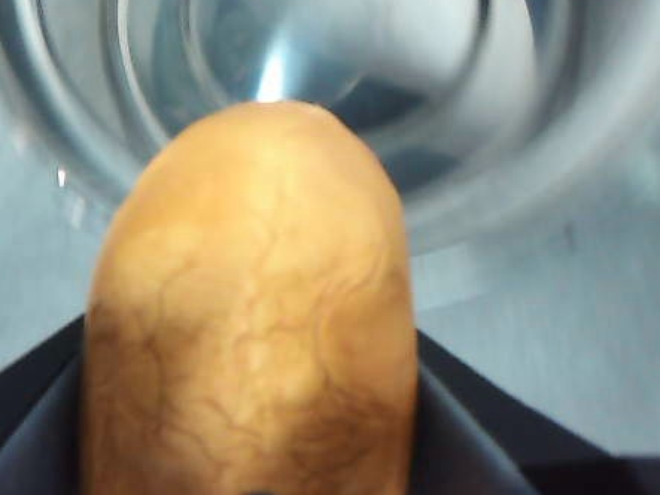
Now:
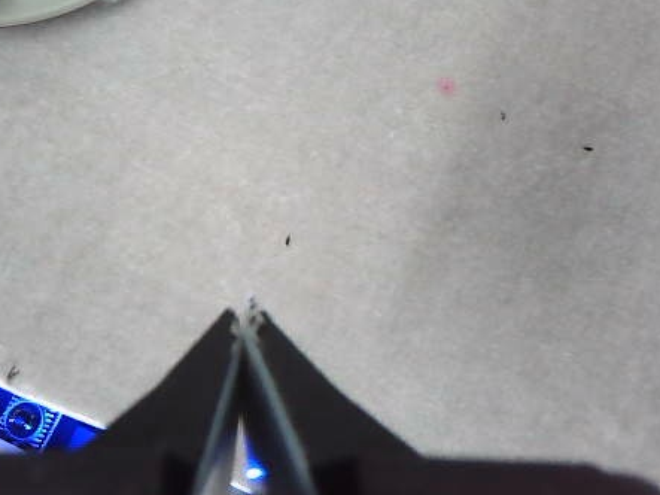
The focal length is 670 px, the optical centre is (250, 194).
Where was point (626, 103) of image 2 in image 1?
out of view
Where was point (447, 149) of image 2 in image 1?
out of view
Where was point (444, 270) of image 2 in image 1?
out of view
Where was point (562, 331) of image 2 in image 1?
out of view
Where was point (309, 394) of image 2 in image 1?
on the gripper
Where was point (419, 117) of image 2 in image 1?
out of view
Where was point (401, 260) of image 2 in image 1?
out of view
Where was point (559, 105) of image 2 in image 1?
out of view
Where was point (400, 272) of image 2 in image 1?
out of view
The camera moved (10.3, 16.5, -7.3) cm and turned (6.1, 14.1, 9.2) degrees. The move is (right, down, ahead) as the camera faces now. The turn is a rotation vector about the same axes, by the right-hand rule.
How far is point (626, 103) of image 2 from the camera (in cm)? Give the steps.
Same point in image 1: out of view, so can't triangulate
Depth by eye ≈ 40.8 cm
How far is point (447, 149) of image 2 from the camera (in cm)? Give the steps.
Same point in image 1: out of view, so can't triangulate
Depth by eye ≈ 39.6 cm
